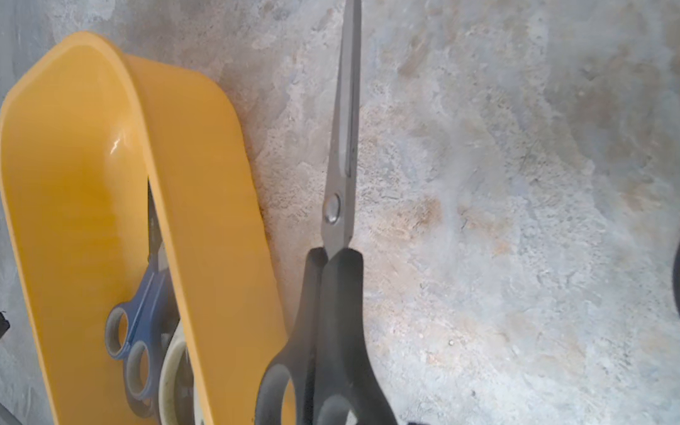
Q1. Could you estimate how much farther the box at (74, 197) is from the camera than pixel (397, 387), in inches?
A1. 4.2 inches

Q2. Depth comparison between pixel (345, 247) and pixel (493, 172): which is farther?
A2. pixel (493, 172)

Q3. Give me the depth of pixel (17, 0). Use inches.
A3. 15.7 inches

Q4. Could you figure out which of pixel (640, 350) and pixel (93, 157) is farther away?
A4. pixel (93, 157)

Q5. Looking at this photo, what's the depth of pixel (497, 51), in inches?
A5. 6.1 inches

